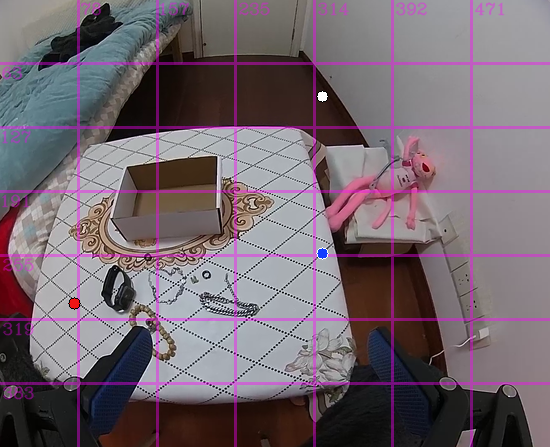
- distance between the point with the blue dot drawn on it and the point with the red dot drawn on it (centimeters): 44
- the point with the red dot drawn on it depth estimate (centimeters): 32
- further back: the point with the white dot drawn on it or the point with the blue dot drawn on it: point with the white dot drawn on it
